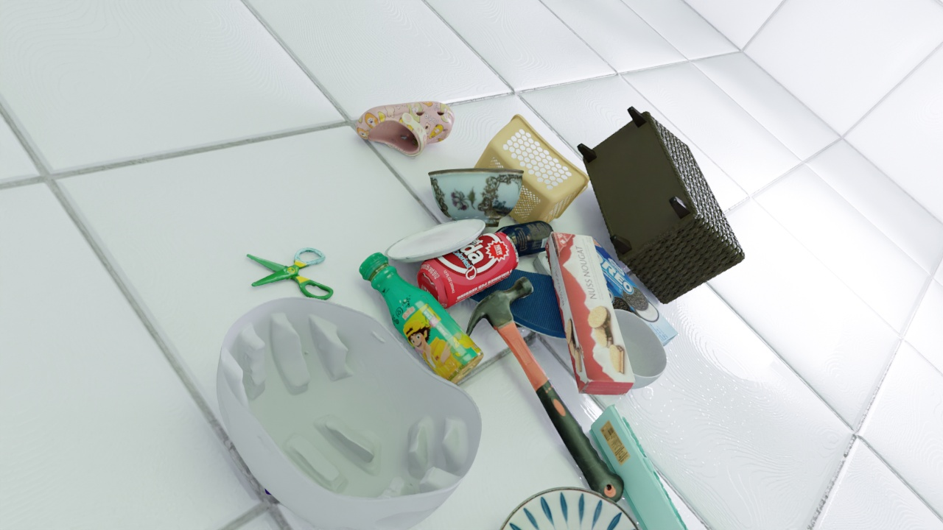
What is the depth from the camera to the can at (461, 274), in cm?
99.2
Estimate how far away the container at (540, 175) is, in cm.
125.4
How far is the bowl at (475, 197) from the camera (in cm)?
113.0
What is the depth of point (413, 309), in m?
0.90
